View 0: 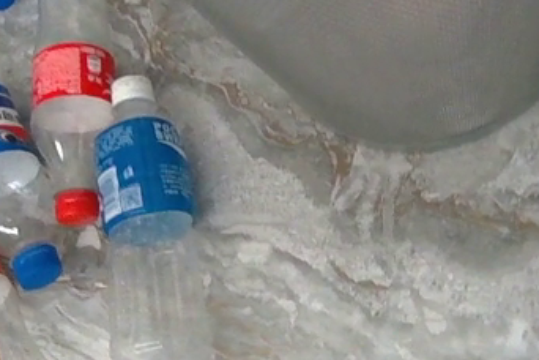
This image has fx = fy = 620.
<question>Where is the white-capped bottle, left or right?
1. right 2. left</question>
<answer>2. left</answer>
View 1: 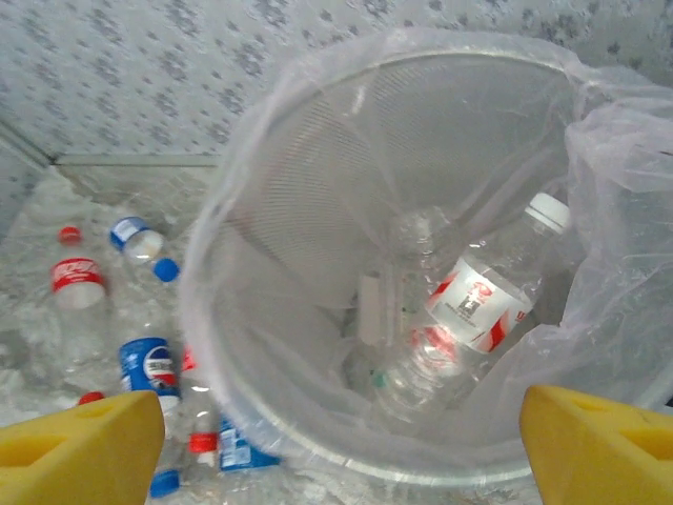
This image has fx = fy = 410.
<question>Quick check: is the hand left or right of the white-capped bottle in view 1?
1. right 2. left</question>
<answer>2. left</answer>
